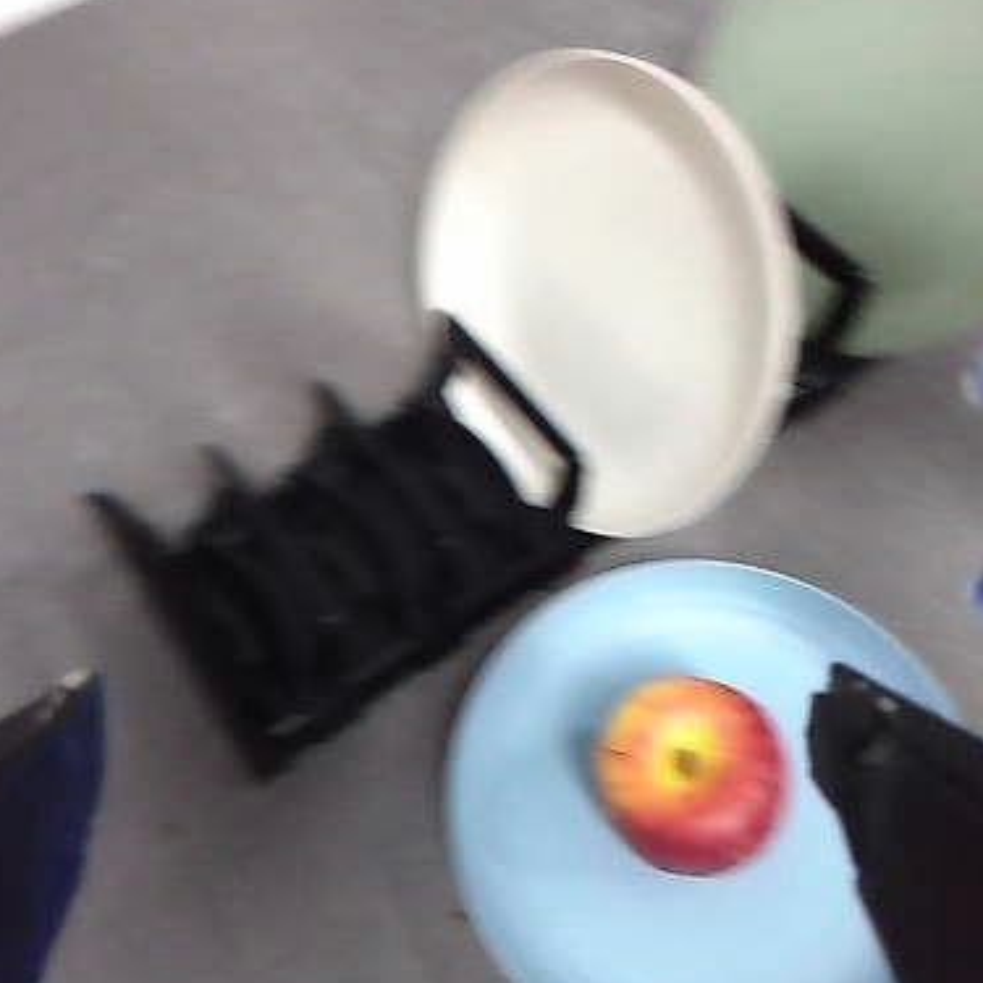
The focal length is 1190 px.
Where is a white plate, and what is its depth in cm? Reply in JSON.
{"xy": [604, 231], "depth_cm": 50.3}
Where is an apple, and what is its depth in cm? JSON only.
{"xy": [690, 769], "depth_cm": 43.6}
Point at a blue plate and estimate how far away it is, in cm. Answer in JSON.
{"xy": [743, 976], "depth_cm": 44.6}
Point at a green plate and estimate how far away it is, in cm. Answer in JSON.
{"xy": [900, 58], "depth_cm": 53.7}
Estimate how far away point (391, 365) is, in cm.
61.8
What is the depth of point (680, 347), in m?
0.486
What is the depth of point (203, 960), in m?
0.467
